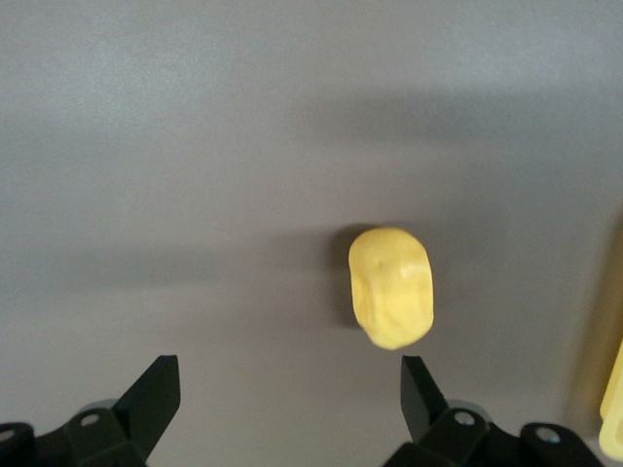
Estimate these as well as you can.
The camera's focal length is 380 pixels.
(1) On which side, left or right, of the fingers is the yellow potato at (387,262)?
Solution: Right
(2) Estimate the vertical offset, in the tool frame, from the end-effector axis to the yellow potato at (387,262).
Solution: Up by 4.1 cm
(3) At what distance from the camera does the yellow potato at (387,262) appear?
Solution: 23.5 cm
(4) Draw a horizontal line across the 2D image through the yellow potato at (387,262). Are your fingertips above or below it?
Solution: Below
